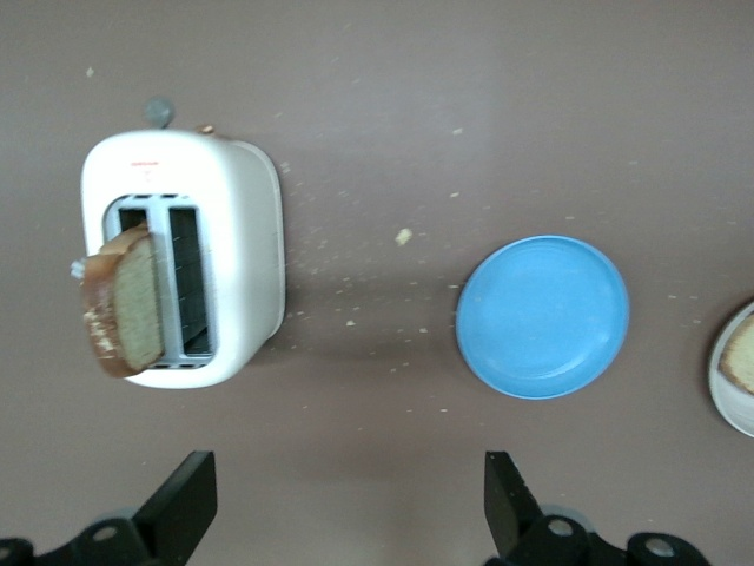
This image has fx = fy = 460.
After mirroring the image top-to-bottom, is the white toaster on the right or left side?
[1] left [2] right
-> 1
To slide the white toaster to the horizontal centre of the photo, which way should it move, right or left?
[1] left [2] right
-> 2
